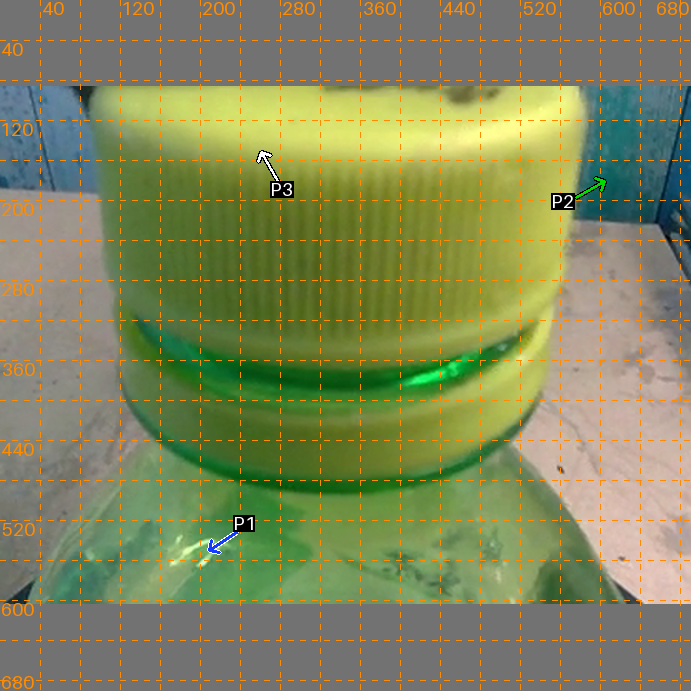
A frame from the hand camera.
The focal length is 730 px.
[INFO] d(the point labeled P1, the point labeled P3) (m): 0.037
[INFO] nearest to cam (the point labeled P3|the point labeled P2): point labeled P3
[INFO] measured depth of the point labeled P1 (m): 0.066
